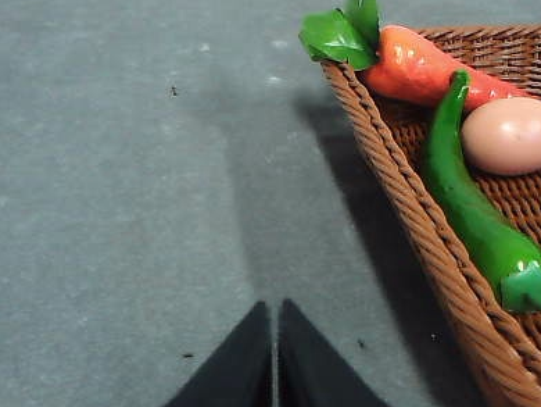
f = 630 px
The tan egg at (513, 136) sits 34.0 centimetres from the camera.
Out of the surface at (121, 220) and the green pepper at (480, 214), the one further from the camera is the surface at (121, 220).
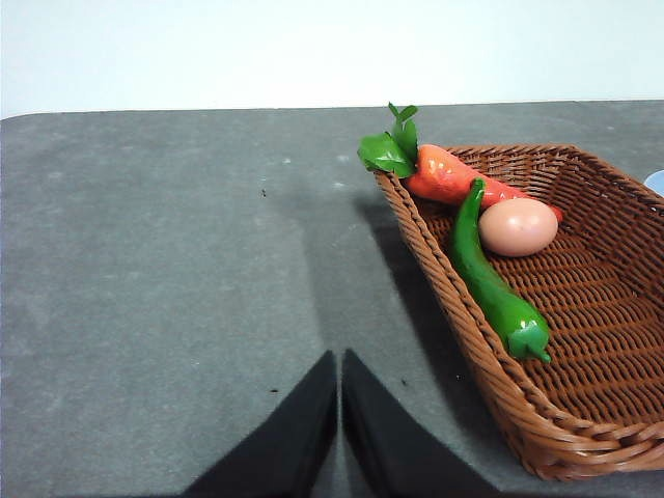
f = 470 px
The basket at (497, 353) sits 21.0 centimetres from the camera.
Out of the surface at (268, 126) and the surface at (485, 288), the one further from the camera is the surface at (268, 126).
